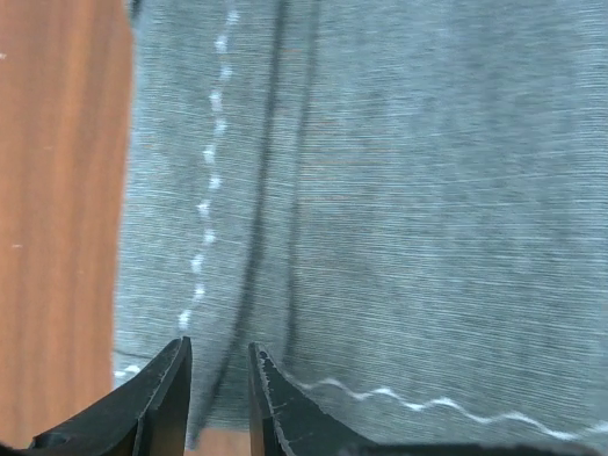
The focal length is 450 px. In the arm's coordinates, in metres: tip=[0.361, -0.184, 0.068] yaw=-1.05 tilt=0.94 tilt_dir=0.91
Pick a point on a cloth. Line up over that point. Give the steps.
Cloth: pixel (367, 185)
Going straight down, the gripper lands at: (270, 338)
Gap right in the image ≈ 0.039 m
Gap up in the image ≈ 0.060 m
Image right, in the arm's axes = (cos(yaw), sin(yaw)) = (cos(-1.05), sin(-1.05)) = (0.498, -0.867)
Image up, in the arm's axes = (-sin(yaw), cos(yaw)) = (0.867, 0.498)
Move = gap right × image right + gap up × image up = 0.039 × (0.498, -0.867) + 0.060 × (0.867, 0.498) = (0.071, -0.004) m
New position = tip + move = (0.361, -0.184) + (0.071, -0.004) = (0.432, -0.188) m
Distance to move = √(0.071² + (-0.004)²) = 0.071 m
Already lined up (within 0.02 m)? 0.071 ≥ 0.02, so no
